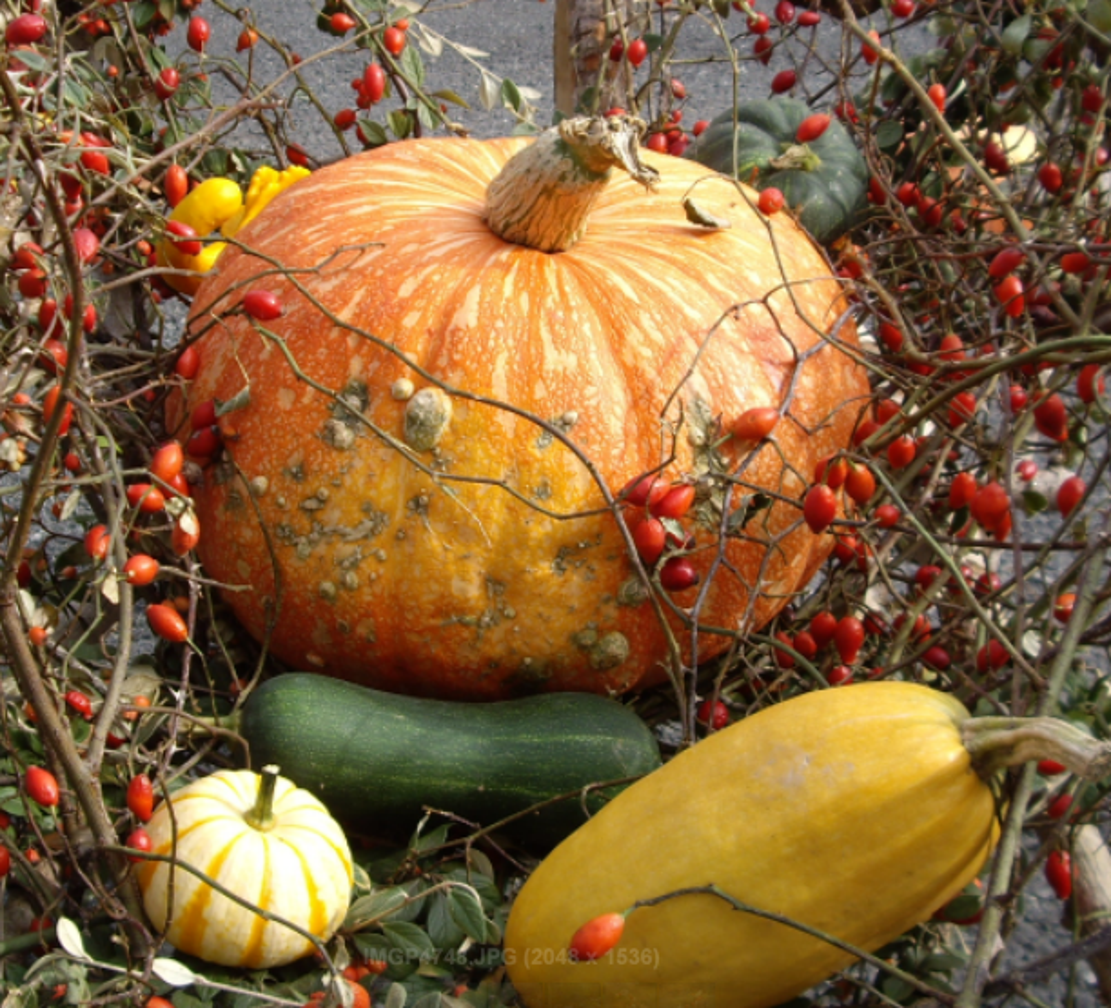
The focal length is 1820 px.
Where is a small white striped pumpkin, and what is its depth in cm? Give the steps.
Position in the image: (249, 869)
Endpoints: (144, 863), (351, 878)
Span in the image = √((351 - 144)² + (878 - 863)²) = 208 px
Physical span ≈ 8.6 cm
Depth = focal length × physical span / span in the image = 1820 × 8.6 / 208 = 75.2 cm
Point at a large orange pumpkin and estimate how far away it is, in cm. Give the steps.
Position in the image: (481, 407)
Endpoints: (198, 489), (852, 326)
Span in the image = √((852 - 198)² + (489 - 326)²) = 674 px
Physical span ≈ 32.2 cm
Depth = focal length × physical span / span in the image = 1820 × 32.2 / 674 = 86.9 cm
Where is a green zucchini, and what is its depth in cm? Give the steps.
Position in the image: (443, 752)
Endpoints: (240, 731), (654, 767)
Span in the image = √((654 - 240)² + (767 - 731)²) = 416 px
Physical span ≈ 19.0 cm
Depth = focal length × physical span / span in the image = 1820 × 19.0 / 416 = 83.1 cm
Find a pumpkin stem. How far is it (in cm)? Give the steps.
Position in the image: (563, 180)
Endpoints: (494, 233), (643, 120)
Span in the image = √((643 - 494)² + (233 - 120)²) = 187 px
Physical span ≈ 8.9 cm
Depth = focal length × physical span / span in the image = 1820 × 8.9 / 187 = 86.6 cm
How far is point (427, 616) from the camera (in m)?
0.858
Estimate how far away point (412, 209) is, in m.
0.938
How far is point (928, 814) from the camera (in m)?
0.692
